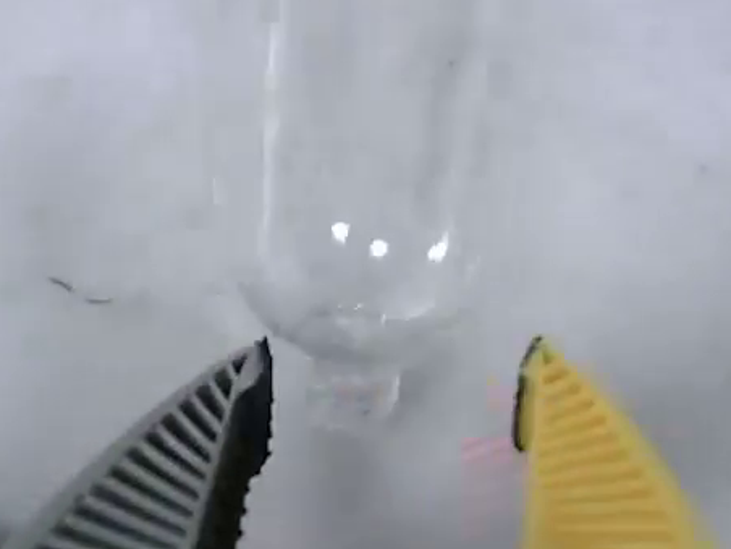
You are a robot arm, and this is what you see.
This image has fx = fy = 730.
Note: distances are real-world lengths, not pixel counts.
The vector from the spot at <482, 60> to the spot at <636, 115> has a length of 0.028 m.
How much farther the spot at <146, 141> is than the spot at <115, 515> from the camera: 0.052 m.
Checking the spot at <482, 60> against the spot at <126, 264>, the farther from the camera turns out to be the spot at <126, 264>.
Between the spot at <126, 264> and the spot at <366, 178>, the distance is 0.057 m.
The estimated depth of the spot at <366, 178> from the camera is 0.141 m.
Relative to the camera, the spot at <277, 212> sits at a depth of 0.147 m.
